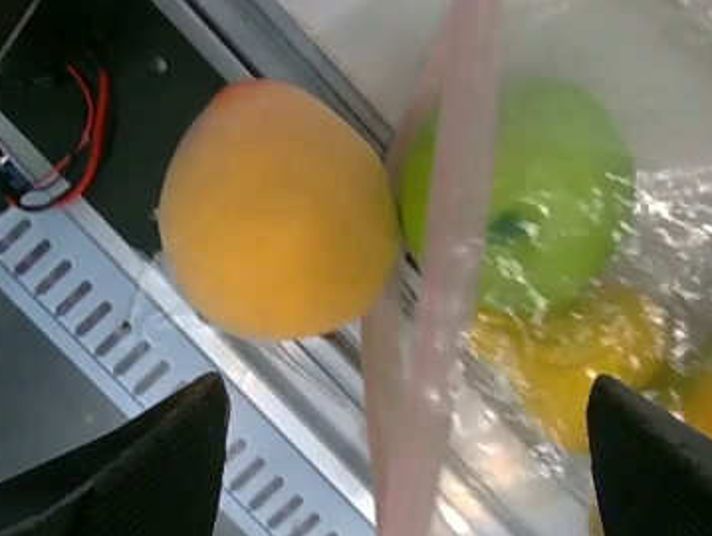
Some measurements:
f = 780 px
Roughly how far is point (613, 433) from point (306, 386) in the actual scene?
20.7cm

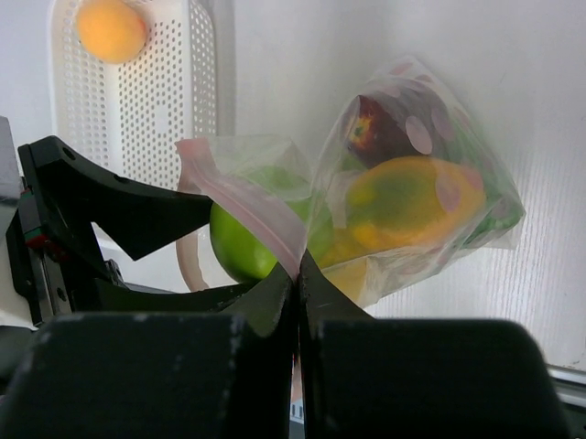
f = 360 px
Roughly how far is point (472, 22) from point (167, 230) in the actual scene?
36.8cm

